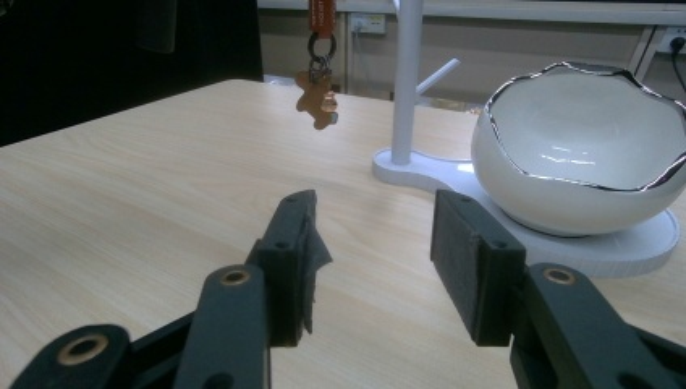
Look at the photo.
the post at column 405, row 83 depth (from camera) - 32 cm
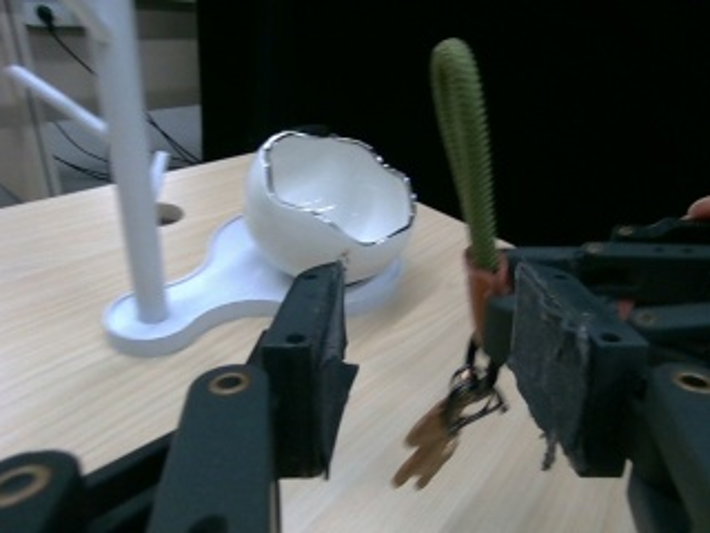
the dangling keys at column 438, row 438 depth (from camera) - 19 cm
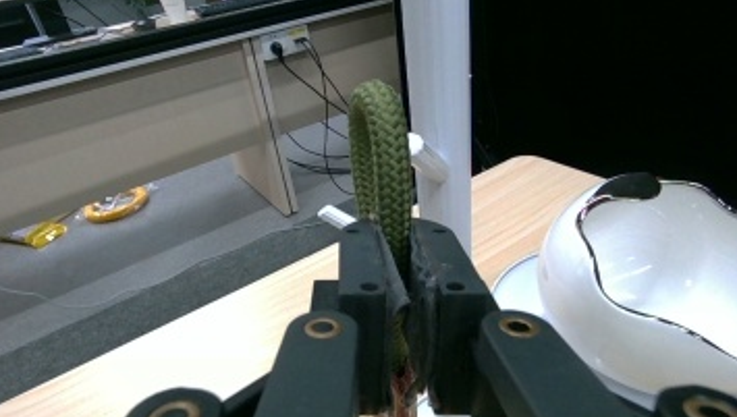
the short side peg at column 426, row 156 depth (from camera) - 15 cm
